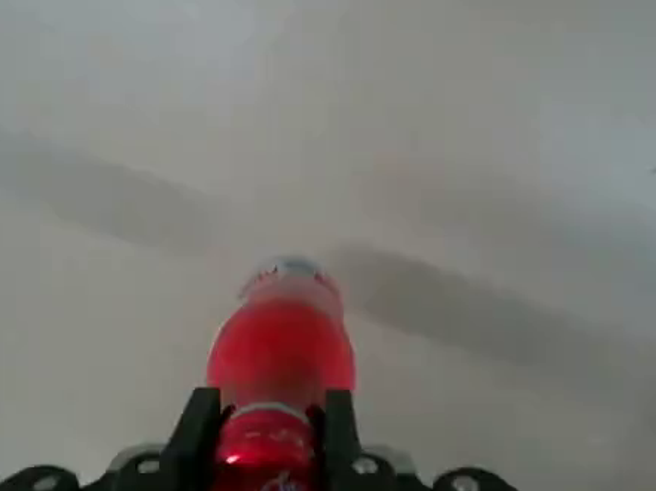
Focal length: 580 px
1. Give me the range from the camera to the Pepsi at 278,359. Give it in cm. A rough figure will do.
17 cm
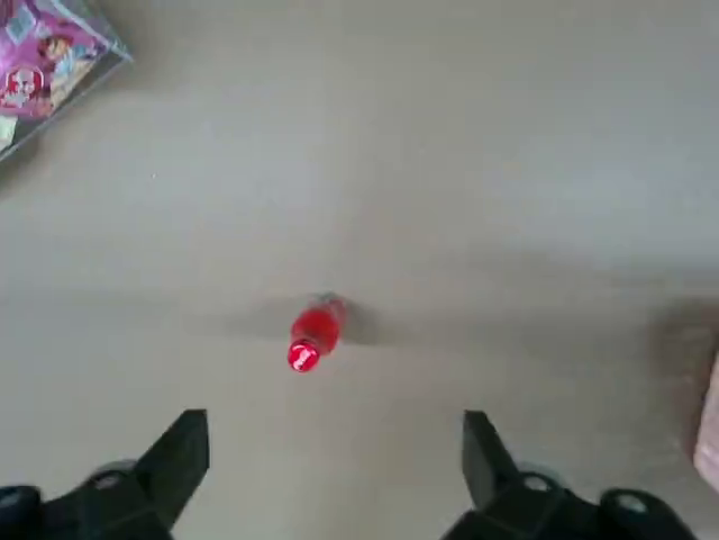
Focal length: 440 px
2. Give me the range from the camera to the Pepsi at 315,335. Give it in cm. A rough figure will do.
43 cm
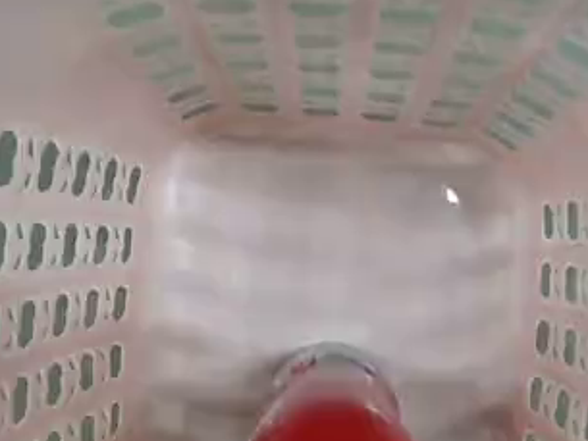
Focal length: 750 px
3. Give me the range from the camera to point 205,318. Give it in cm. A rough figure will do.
29 cm
